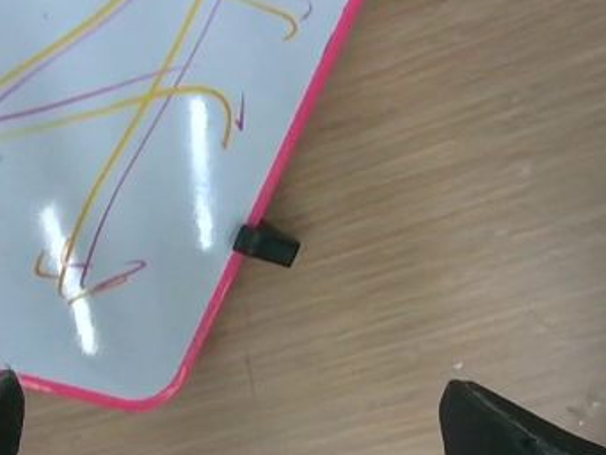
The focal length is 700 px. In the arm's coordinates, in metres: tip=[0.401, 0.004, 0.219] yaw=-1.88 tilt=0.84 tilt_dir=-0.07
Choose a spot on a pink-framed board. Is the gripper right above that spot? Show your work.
Pink-framed board: pixel (4, 103)
Spot straight below the gripper: (348, 311)
Error right in the picture ≈ -0.118 m
Error up in the picture ≈ 0.085 m
Picture right, in the arm's axes = (cos(yaw), sin(yaw)) = (cos(-1.88), sin(-1.88)) = (-0.304, -0.953)
Picture up, in the arm's axes = (-sin(yaw), cos(yaw)) = (0.953, -0.304)
Move = error right · picture right + error up · picture up = -0.118 · (-0.304, -0.953) + 0.085 · (0.953, -0.304) = (0.117, 0.087) m
Goal = tip + move = (0.401, 0.004) + (0.117, 0.087) = (0.518, 0.091) m
Distance to move = √(0.117² + 0.087²) = 0.146 m
Lined up (within 0.02 m)? 0.146 ≥ 0.02, so no
